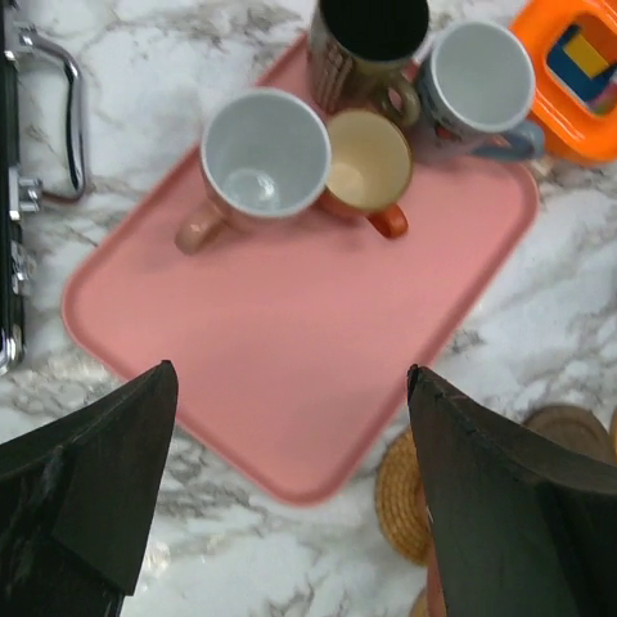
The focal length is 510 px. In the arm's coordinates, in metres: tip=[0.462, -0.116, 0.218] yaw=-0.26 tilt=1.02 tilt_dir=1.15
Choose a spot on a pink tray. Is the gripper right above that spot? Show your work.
Pink tray: at (291, 330)
Spot straight below the gripper: (234, 379)
Gap right in the image ≈ 0.038 m
Gap up in the image ≈ 0.033 m
Image right, in the arm's axes = (cos(yaw), sin(yaw)) = (cos(-0.26), sin(-0.26)) = (0.966, -0.257)
Image up, in the arm's axes = (-sin(yaw), cos(yaw)) = (0.257, 0.966)
Move = gap right × image right + gap up × image up = 0.038 × (0.966, -0.257) + 0.033 × (0.257, 0.966) = (0.045, 0.022) m
New position = tip + move = (0.462, -0.116) + (0.045, 0.022) = (0.507, -0.094) m
Distance to move = √(0.045² + 0.022²) = 0.050 m
Lined up (within 0.02 m)? 0.050 ≥ 0.02, so no
